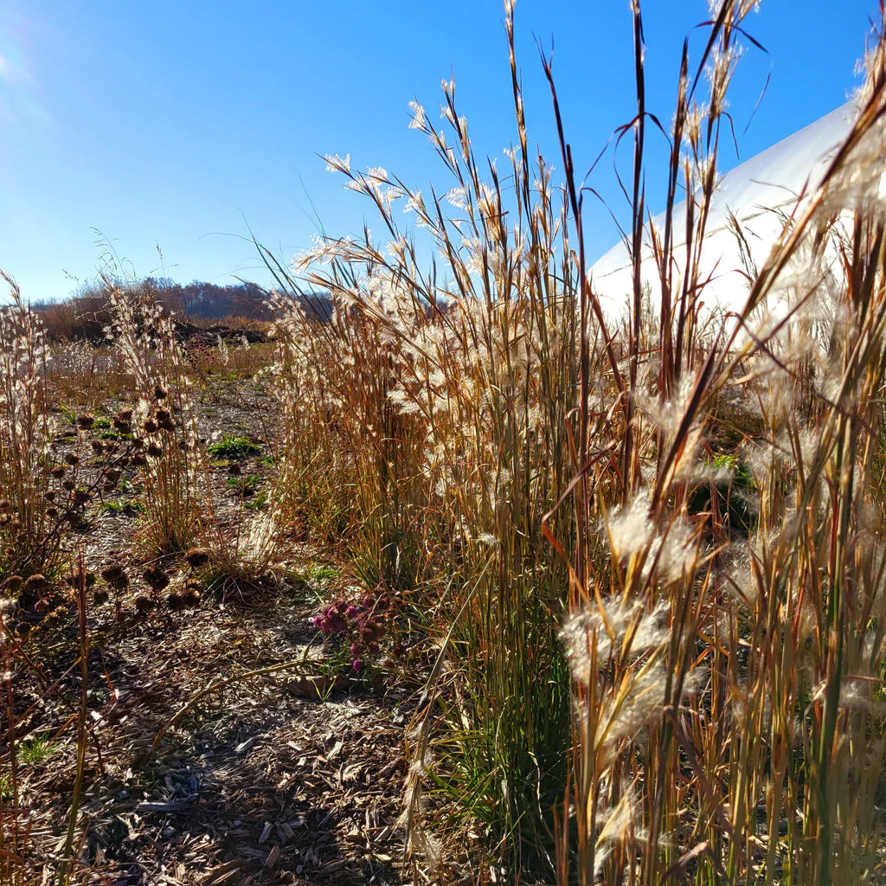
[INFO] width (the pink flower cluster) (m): 0.19
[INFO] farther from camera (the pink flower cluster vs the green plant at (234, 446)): green plant
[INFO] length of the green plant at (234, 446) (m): 0.25
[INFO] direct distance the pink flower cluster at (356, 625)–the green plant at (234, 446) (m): 1.98
